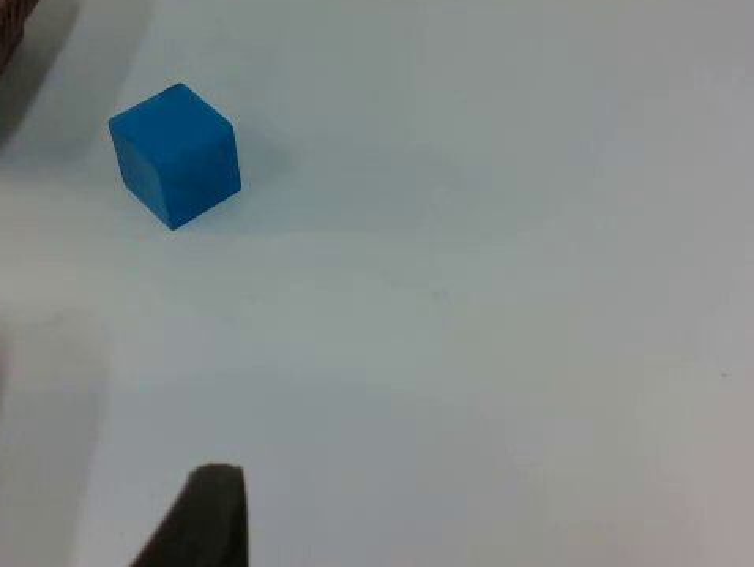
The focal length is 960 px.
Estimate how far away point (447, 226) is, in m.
0.52
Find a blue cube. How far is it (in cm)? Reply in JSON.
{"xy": [175, 153], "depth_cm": 49.6}
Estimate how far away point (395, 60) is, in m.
0.61
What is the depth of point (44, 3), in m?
0.67
